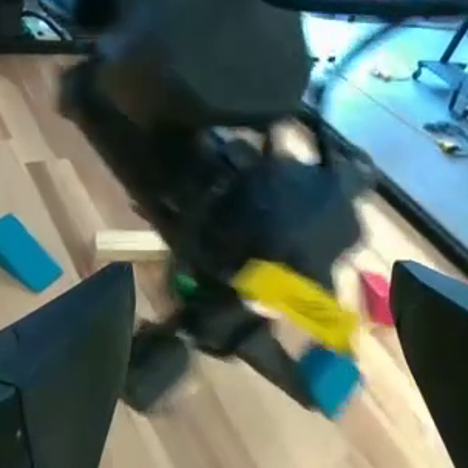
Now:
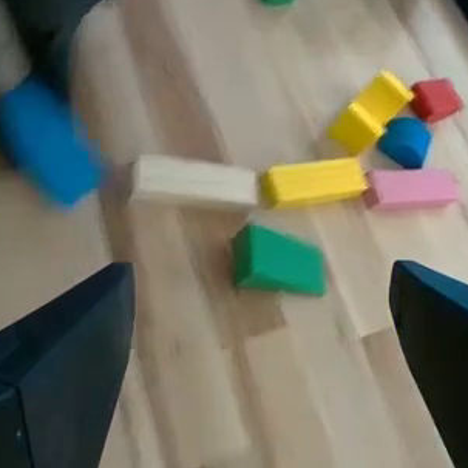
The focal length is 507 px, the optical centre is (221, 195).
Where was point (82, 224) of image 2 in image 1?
[65, 276]
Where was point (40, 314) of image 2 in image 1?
on the gripper
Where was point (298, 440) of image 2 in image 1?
[232, 384]
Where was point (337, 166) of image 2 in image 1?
hidden
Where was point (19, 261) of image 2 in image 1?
[28, 301]
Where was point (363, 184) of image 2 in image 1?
hidden
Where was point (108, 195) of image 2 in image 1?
[80, 259]
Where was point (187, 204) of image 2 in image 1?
[132, 258]
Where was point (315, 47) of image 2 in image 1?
hidden
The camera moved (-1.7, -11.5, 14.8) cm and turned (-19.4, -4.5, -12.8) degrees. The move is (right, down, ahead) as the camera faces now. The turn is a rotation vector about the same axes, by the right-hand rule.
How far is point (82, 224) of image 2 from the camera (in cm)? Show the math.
In image 1: (65, 276)
Lens distortion: small
Without the rotation = (65, 276) rotated by (19.4, 4.5, 12.8) degrees = (111, 72)
Parallax in y = 72 − 224 = -152 px
Pixels from centre = 72 − 195 = -123 px
Depth = (focal length × move down − pixels from centre × move ahead) ÷ parallax = (507 × (-11.5) − (-123) × 14.8) ÷ (-152) = (-5830.5 − (-1820.4)) ÷ (-152) = -4010.1 ÷ (-152) = 26.4 cm
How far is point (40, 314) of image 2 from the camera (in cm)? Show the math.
In image 1: it moves with the camera, so can't triangulate
Depth ≈ 8.0 cm
